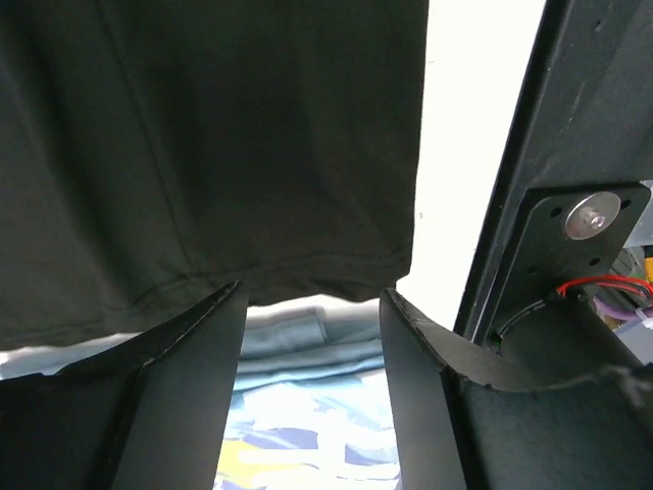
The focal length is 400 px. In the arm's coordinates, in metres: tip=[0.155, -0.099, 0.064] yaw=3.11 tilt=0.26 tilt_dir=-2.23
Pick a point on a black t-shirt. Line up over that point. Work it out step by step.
Black t-shirt: pixel (194, 147)
Going straight down, the gripper lands at: (297, 214)
Error right in the image ~ -0.041 m
Error up in the image ~ 0.038 m
Image right, in the arm's axes = (cos(yaw), sin(yaw)) = (cos(3.11), sin(3.11)) = (-1.000, 0.032)
Image up, in the arm's axes = (-sin(yaw), cos(yaw)) = (-0.032, -1.000)
Move = error right * image right + error up * image up = -0.041 * (-1.000, 0.032) + 0.038 * (-0.032, -1.000) = (0.040, -0.039) m
Goal = tip + move = (0.155, -0.099) + (0.040, -0.039) = (0.195, -0.138) m
Distance to move = sqrt(0.040**2 + (-0.039)**2) = 0.056 m
Already lined up (within 0.02 m)? 0.056 >= 0.02, so no
